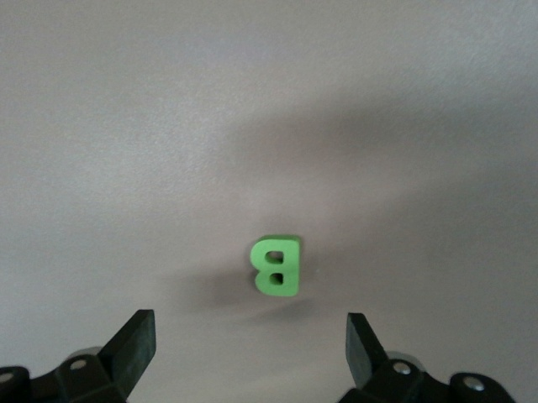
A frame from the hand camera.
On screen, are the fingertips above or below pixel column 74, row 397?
above

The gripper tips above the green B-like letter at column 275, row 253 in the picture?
no

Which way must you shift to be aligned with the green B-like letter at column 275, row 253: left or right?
right

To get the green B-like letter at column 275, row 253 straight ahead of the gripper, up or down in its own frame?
up

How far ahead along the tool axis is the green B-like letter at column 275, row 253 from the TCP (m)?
0.013 m

